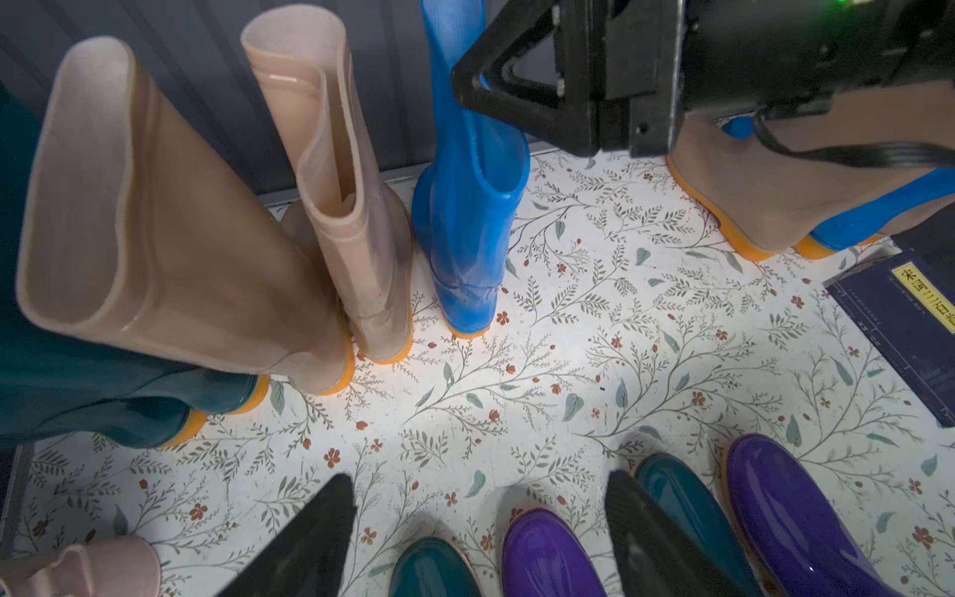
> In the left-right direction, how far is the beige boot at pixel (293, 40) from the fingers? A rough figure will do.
Left 0.11 m
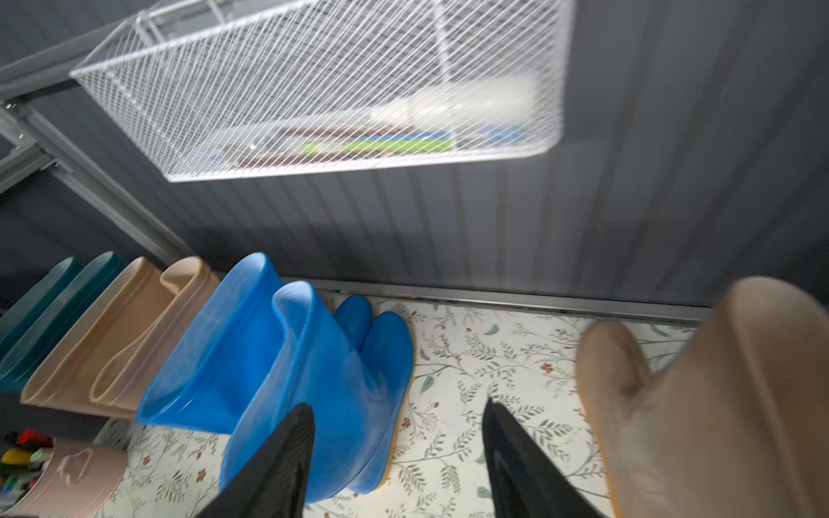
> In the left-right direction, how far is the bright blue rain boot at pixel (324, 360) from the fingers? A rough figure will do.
Left 0.07 m
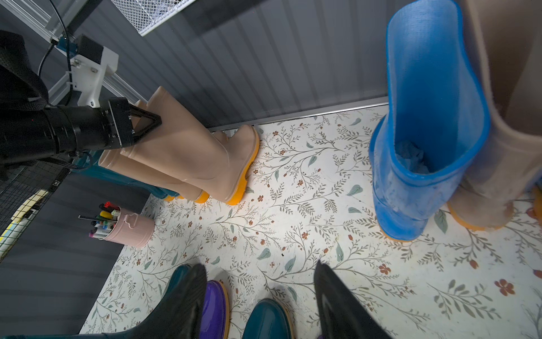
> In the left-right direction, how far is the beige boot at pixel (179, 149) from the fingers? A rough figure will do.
Left 0.17 m
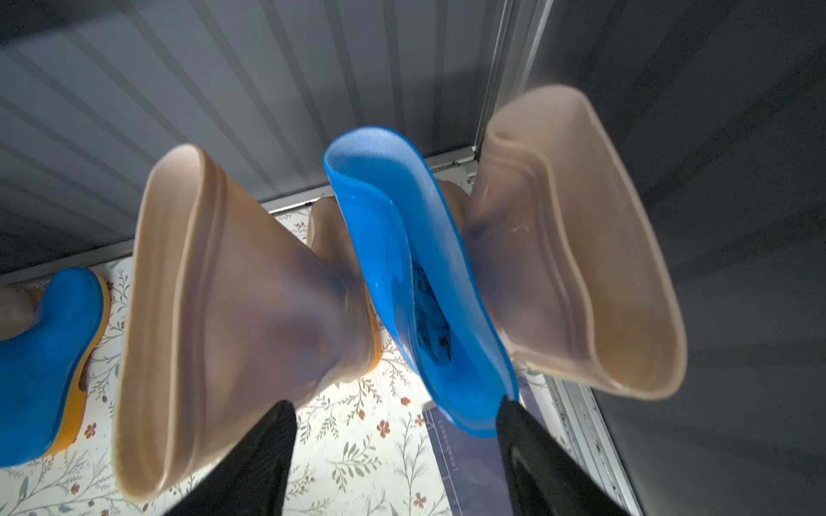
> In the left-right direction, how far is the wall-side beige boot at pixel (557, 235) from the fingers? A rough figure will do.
Right 0.08 m
